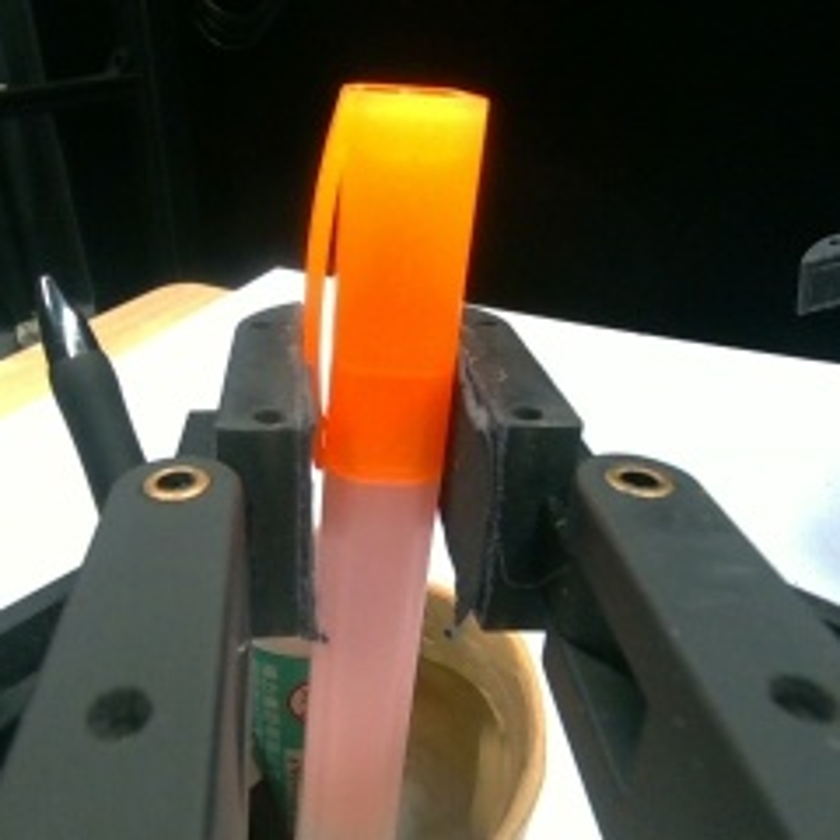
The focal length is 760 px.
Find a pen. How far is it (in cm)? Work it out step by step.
Pixel: (82, 372)
Opposite edges: (58, 397), (114, 375)
Size in pixels = √((114 - 58)² + (397 - 375)²) = 60 px
Actual size ≈ 1.0 cm
Depth = focal length × actual size / size in pixels = 760 × 1.0 / 60 = 12.7 cm
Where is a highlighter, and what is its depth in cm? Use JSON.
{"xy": [404, 141], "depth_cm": 8.8}
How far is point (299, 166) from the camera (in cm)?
130.1
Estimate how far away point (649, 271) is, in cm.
98.5
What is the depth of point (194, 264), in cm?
144.4
